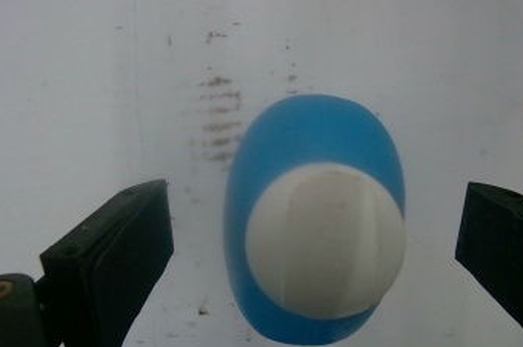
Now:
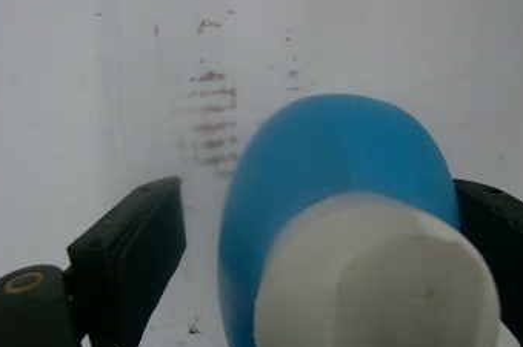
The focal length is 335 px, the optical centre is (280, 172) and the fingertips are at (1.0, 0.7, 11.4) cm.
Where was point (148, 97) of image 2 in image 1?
[162, 100]
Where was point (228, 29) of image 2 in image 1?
[234, 39]
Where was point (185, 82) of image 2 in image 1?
[195, 86]
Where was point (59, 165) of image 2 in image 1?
[81, 162]
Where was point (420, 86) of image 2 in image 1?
[406, 89]
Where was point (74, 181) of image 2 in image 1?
[95, 177]
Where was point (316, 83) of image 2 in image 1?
[312, 87]
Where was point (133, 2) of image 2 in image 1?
[149, 16]
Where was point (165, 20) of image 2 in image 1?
[177, 32]
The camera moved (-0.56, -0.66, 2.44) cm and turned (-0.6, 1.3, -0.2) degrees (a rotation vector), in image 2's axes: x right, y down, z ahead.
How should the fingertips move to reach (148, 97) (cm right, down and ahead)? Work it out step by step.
Match in image 1: (162, 100)
Lens distortion: small
With the camera's turn undone = (162, 100) rotated by (0.6, -1.3, 0.2) degrees = (153, 95)
Parallax in x = 153 − 148 = 5 px, too small to triangulate
Depth by eye ≈ 22.5 cm
Right of the camera = (x − centre x) × depth / focal length = (148 − 280) × 22.5 / 335 = -8.9 cm
Down from the camera = (y − centre y) × depth / focal length = (97 − 172) × 22.5 / 335 = -5.0 cm
From the fingertips = (right, down, depth) − fingertips = (-8.9, -5.0, 22.5) − (1.0, 0.7, 11.4) = (-9.9, -5.7, 11.1) cm
Would closing now pinch that exact spot? no
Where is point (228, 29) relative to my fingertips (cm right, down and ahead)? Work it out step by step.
Match in image 1: (234, 39)
Lens distortion: small
With the camera's turn undone = (234, 39) rotated by (0.6, -1.3, 0.2) degrees = (226, 34)
Parallax in y = 34 − 29 = 5 px, too small to triangulate
Depth by eye ≈ 22.1 cm
Right of the camera = (x − centre x) × depth / focal length = (228 − 280) × 22.1 / 335 = -3.4 cm
Down from the camera = (y − centre y) × depth / focal length = (29 − 172) × 22.1 / 335 = -9.4 cm
From the fingertips = (right, down, depth) − fingertips = (-3.4, -9.4, 22.1) − (1.0, 0.7, 11.4) = (-4.4, -10.1, 10.7) cm
Would closing now pinch that exact spot? no
